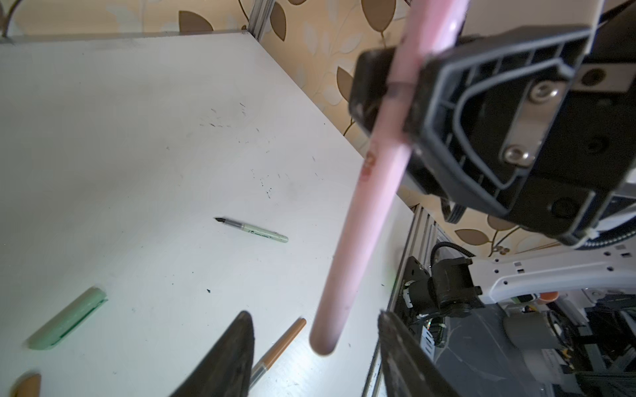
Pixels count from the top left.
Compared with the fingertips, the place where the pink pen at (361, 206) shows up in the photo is higher.
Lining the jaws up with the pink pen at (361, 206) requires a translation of 13 mm right and 57 mm up.
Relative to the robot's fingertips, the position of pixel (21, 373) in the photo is lower.
